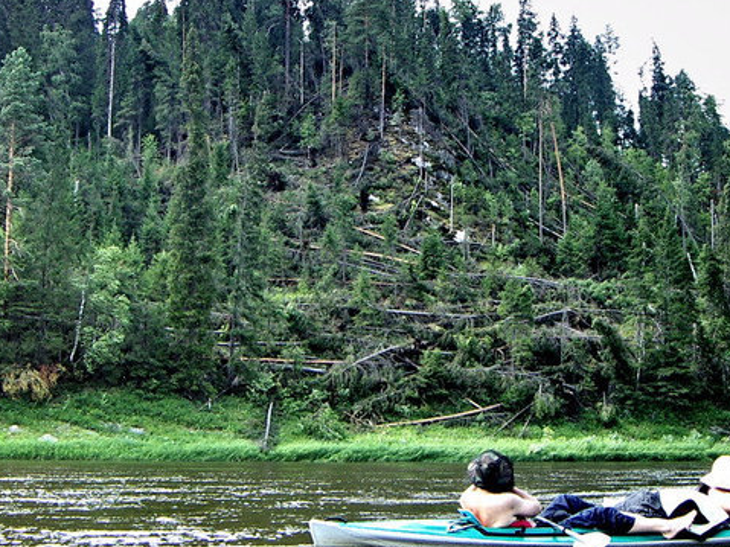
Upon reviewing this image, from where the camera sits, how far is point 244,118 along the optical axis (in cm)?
7891

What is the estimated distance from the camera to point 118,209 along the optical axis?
66.3 meters

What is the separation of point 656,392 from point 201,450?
2574cm

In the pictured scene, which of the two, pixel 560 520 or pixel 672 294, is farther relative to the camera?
pixel 672 294

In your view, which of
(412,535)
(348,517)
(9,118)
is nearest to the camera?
(412,535)

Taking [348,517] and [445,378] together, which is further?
[445,378]

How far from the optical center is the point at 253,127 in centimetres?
7727

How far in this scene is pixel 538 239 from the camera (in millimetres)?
67218

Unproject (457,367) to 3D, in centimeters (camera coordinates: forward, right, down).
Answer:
(4812, 499, 506)

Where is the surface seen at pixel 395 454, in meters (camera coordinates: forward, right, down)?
(36.37, 1.24, 7.33)

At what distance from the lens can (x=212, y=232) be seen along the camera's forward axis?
51382mm

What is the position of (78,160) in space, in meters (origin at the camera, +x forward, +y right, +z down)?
(71.57, -22.15, -8.73)

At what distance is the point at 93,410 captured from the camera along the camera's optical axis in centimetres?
4420

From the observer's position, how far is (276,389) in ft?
154

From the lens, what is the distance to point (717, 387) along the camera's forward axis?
50220 millimetres

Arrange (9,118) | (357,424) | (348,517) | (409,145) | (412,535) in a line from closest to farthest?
1. (412,535)
2. (348,517)
3. (357,424)
4. (9,118)
5. (409,145)

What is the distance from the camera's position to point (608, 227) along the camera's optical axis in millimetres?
65754

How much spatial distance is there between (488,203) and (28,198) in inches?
1288

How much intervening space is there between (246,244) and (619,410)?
2218cm

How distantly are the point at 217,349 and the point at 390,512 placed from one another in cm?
3296

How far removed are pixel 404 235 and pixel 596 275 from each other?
561 inches

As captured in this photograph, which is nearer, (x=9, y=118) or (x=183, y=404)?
(x=183, y=404)

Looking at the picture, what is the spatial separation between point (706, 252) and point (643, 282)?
6674mm
